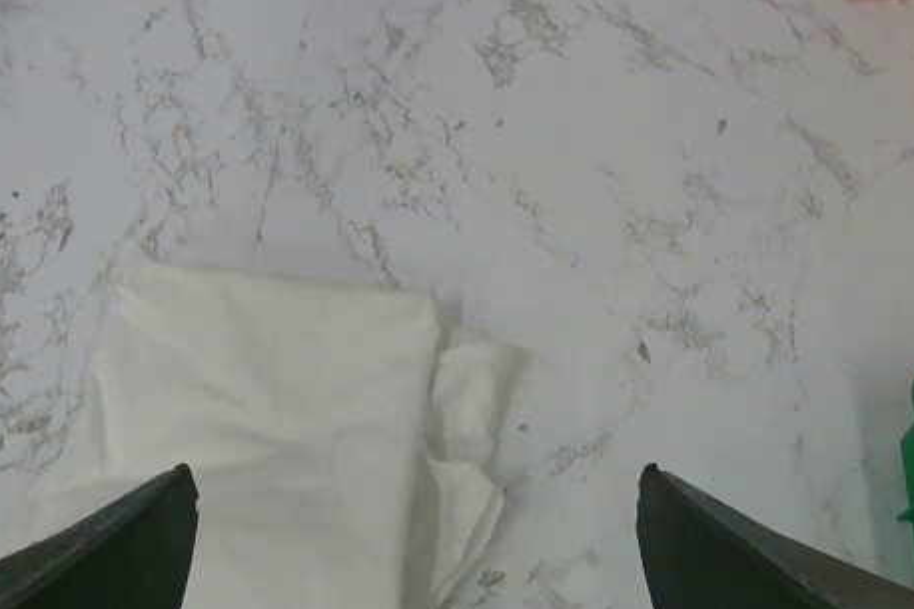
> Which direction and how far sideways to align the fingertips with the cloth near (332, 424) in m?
left: 0.045 m
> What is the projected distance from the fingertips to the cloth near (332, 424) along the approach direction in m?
about 0.170 m
